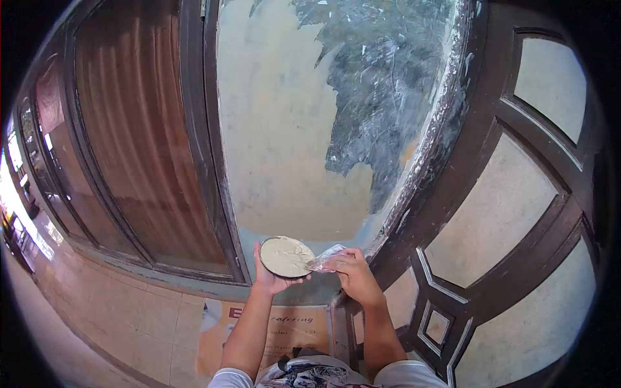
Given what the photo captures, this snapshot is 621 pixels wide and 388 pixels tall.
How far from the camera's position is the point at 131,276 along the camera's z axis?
3.754 feet

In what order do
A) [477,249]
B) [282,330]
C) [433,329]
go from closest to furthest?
[477,249], [433,329], [282,330]

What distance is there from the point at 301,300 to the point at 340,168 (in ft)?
3.521

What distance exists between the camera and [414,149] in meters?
0.522

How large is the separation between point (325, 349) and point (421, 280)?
1006 millimetres

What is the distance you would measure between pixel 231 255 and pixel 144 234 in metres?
0.816

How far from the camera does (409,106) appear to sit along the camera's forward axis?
434 millimetres

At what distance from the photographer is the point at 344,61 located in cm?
36.7

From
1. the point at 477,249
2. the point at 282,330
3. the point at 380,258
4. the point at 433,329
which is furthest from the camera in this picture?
the point at 282,330

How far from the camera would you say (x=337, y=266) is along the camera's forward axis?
40.7 cm

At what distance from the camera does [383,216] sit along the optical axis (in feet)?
2.358

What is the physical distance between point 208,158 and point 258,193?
19.5 cm

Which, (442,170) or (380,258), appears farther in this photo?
(380,258)

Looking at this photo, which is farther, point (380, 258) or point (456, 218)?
point (380, 258)

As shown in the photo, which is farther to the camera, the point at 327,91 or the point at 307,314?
the point at 307,314

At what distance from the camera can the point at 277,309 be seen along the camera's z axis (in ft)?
4.334

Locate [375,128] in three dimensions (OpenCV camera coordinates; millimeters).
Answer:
(196, -184, 486)

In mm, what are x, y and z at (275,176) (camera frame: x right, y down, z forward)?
(-82, -62, 589)

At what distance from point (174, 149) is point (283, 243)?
2.277 ft

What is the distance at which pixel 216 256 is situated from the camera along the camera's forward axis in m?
1.311

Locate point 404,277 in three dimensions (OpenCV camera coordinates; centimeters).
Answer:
(41.1, 32.3, 67.9)

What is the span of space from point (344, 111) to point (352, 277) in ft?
1.277

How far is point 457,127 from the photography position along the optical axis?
410 mm
